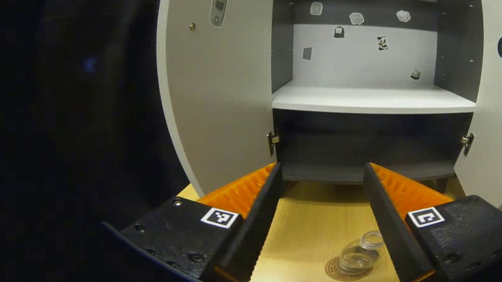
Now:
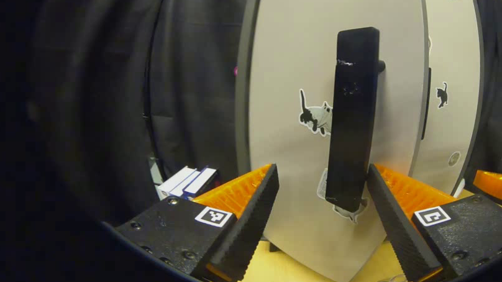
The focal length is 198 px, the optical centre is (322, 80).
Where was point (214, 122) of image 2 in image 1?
hidden
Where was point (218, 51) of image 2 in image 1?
hidden
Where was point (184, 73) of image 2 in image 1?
hidden
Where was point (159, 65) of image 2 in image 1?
hidden
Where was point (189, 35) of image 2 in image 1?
out of view
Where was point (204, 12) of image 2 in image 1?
out of view
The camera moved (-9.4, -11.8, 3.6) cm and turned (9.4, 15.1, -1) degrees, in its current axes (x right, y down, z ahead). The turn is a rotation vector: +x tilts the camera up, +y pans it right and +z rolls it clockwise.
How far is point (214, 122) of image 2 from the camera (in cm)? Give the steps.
Same point in image 1: hidden, so can't triangulate
Depth by eye: about 59.8 cm
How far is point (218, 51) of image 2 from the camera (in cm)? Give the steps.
Same point in image 1: hidden, so can't triangulate
Depth by eye: about 59.3 cm
